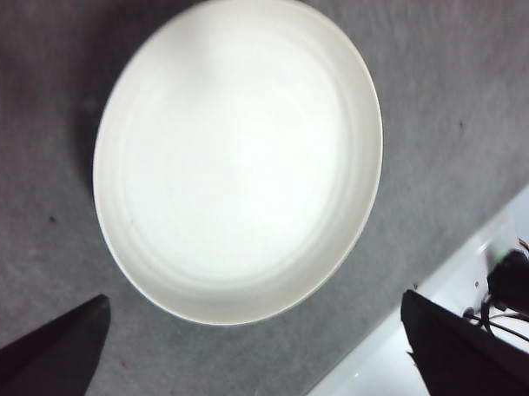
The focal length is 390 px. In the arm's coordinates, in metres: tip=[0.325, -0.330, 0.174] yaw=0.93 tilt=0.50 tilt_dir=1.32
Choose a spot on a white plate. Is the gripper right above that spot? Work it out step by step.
White plate: pixel (238, 154)
Spot straight below the gripper: (157, 221)
Error right in the picture ≈ 0.055 m
Error up in the picture ≈ 0.041 m
Picture right, in the arm's axes = (cos(yaw), sin(yaw)) = (cos(0.93), sin(0.93)) = (0.598, 0.802)
Picture up, in the arm's axes = (-sin(yaw), cos(yaw)) = (-0.802, 0.598)
Move = error right × picture right + error up × picture up = 0.055 × (0.598, 0.802) + 0.041 × (-0.802, 0.598) = (0.000, 0.069) m
New position = tip + move = (0.325, -0.330) + (0.000, 0.069) = (0.325, -0.261) m
Length of the move = √(0.000² + 0.069²) = 0.069 m
Lined up (within 0.02 m)? 0.069 ≥ 0.02, so no
